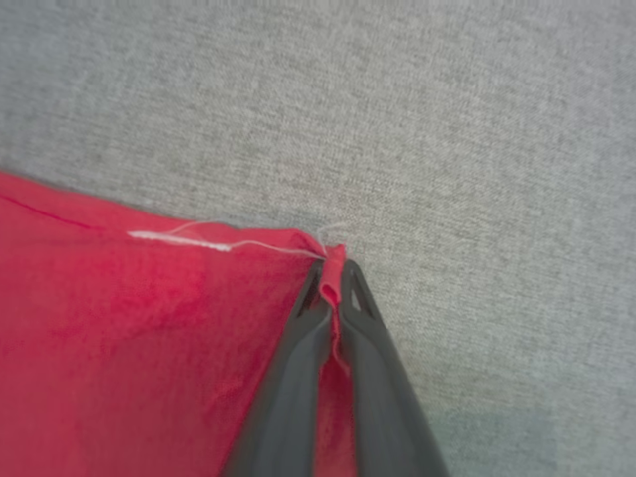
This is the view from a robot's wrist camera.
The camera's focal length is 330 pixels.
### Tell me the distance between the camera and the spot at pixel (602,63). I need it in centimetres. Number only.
11.2

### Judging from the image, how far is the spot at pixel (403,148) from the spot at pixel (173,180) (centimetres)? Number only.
7.0

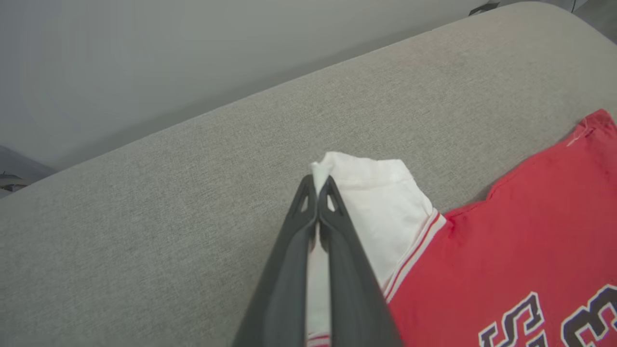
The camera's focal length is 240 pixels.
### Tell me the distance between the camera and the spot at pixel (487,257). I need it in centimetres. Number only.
19.4

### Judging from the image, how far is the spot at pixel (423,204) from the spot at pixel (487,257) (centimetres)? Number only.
8.2

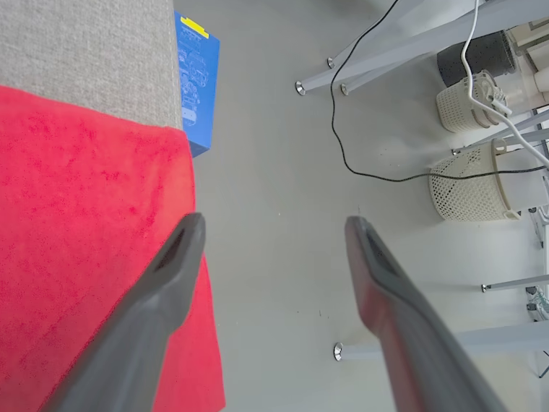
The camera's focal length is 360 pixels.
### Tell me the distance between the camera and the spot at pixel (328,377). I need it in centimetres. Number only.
91.7

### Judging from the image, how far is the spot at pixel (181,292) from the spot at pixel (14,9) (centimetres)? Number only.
16.3

